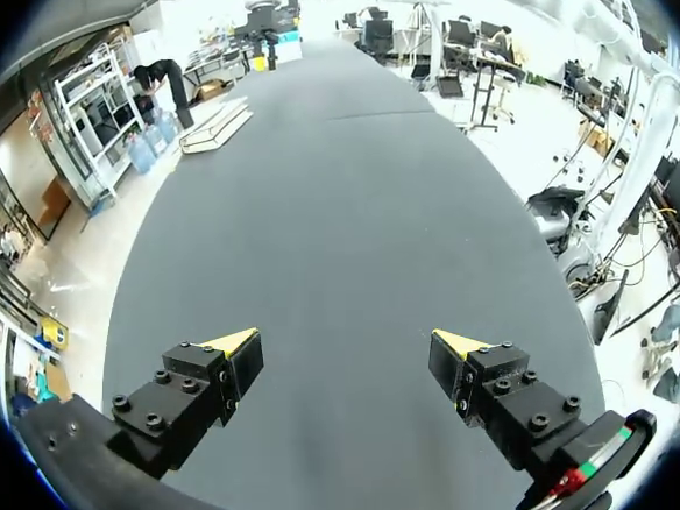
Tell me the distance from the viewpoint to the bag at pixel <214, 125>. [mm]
484 mm
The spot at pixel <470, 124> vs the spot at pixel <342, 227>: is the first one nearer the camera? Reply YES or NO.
NO
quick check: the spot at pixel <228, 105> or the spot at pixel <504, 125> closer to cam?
the spot at pixel <228, 105>
